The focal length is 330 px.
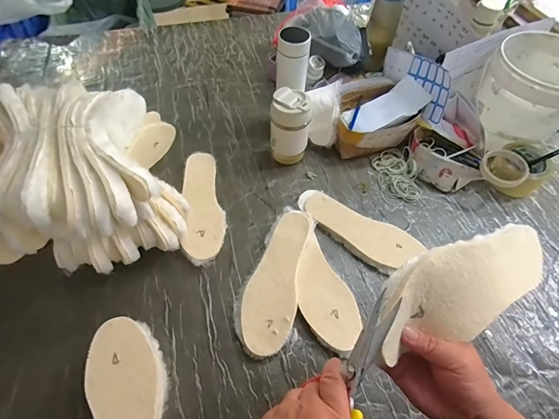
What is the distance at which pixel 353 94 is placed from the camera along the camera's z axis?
766 mm

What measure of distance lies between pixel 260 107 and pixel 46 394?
709mm

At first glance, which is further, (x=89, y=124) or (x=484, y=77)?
(x=484, y=77)

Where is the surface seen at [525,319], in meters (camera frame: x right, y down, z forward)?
(0.420, 0.188, 0.559)

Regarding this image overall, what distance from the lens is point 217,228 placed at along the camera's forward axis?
62.6 centimetres

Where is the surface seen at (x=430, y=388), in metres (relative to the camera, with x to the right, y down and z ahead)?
(0.136, 0.162, 0.296)

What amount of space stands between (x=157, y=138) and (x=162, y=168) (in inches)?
4.45

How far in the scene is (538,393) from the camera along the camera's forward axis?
0.493m

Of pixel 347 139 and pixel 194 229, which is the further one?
pixel 347 139

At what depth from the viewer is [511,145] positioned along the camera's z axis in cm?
71.9

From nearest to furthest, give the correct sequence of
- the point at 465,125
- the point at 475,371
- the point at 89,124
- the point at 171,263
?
the point at 475,371 → the point at 89,124 → the point at 171,263 → the point at 465,125

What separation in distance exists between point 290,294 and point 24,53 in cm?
97.1

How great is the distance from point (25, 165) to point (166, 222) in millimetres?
205

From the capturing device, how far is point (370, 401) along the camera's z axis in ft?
1.603

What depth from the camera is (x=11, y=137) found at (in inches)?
17.16

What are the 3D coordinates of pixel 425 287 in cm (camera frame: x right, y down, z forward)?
(13.0, 6.9, 29.1)

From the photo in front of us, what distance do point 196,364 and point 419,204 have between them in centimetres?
53.0

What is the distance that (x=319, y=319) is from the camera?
1.756 feet

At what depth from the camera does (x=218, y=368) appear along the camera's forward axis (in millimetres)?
507

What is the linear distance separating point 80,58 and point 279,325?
89.8 cm

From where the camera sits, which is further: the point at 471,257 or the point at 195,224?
the point at 195,224

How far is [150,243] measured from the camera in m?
0.560

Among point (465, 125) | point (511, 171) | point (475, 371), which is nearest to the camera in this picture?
point (475, 371)
